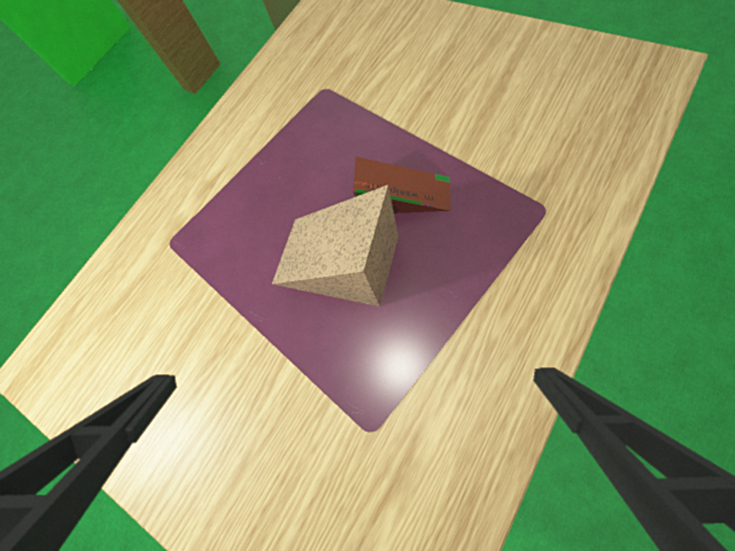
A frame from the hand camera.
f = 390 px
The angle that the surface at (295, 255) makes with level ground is 38°.
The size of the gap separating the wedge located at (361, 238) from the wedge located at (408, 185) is 21 millimetres.
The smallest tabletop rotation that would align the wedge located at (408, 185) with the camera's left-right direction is 3°.
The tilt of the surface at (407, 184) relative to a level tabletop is 25°.
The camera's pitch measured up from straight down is 24°.
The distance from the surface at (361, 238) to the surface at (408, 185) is 134 millimetres.
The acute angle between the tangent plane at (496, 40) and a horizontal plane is 0°.
